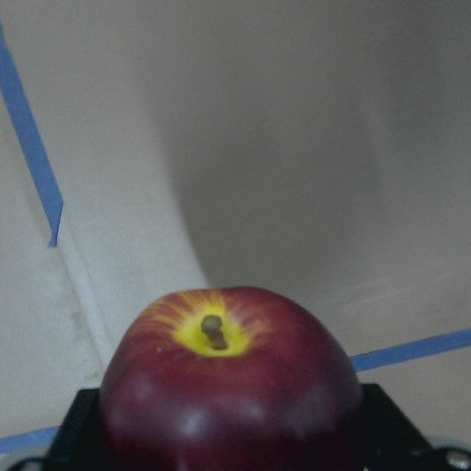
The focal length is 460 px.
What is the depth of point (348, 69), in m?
0.19
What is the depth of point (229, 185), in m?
0.21
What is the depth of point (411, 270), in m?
0.22
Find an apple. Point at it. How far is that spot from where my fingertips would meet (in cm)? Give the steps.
Where the fingertips would meet: pixel (226, 401), depth ≈ 16.0 cm
Apple: pixel (226, 378), depth ≈ 12.1 cm
Forward = object depth − fingertip depth = 12.1 − 16.0 = -3.9 cm
Right of the fingertips ≈ -0.3 cm
Down from the fingertips ≈ -2.0 cm
Total distance = √(forward² + right² + down²) = √((-3.9)² + (-0.3)² + (-2.0)²) = 4.4 cm
